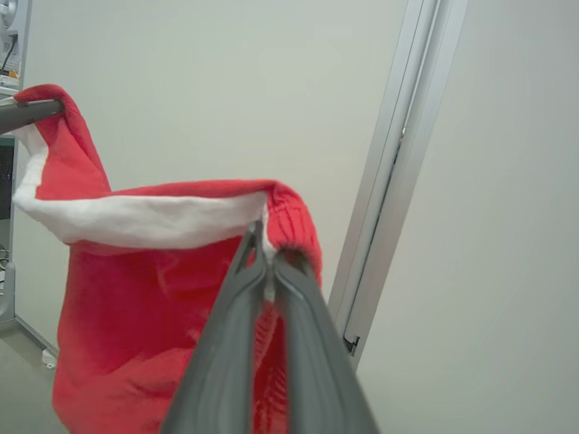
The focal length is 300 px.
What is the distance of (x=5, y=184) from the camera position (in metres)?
1.558

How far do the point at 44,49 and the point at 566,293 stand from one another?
1130mm

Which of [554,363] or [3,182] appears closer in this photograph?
[554,363]

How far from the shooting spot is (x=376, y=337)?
450 mm

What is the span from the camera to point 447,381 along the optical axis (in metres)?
0.416

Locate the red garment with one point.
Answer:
(143, 289)

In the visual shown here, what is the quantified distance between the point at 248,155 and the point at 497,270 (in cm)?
39.1

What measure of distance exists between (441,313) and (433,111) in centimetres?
27.0

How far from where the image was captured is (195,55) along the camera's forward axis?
1.677 ft

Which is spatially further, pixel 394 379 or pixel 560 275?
pixel 394 379

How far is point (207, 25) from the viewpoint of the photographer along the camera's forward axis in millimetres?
496

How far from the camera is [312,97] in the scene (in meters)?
0.438

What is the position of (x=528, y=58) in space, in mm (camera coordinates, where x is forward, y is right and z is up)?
(343, 279, 186)

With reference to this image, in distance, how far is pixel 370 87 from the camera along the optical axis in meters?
0.407

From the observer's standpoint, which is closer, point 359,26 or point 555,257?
point 555,257

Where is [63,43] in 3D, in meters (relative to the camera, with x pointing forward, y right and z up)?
(0.652, -0.544, 0.418)

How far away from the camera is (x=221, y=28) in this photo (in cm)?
48.6

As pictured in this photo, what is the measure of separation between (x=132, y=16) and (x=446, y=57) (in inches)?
22.89
